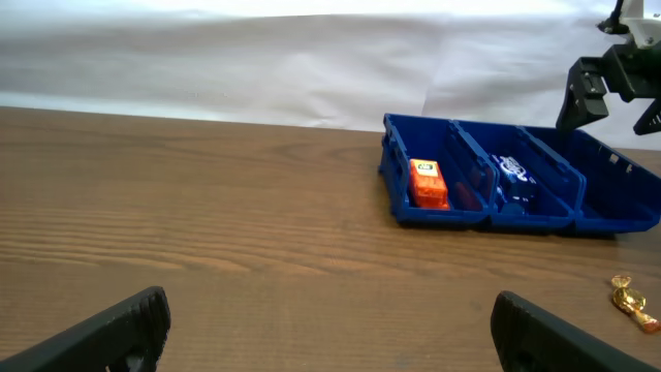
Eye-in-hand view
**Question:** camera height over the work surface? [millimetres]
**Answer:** 245 millimeters

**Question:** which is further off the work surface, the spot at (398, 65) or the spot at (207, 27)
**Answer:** The spot at (207, 27)

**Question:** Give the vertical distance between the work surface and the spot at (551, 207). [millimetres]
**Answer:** 33 millimeters

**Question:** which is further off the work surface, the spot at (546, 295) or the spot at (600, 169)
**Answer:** The spot at (600, 169)

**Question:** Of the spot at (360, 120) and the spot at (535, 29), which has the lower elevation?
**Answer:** The spot at (360, 120)

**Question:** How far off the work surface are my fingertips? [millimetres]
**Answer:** 163 millimeters

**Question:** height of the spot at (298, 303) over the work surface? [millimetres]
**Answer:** 0 millimeters

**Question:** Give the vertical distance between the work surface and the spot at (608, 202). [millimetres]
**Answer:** 30 millimeters

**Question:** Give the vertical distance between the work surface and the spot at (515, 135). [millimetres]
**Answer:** 73 millimeters

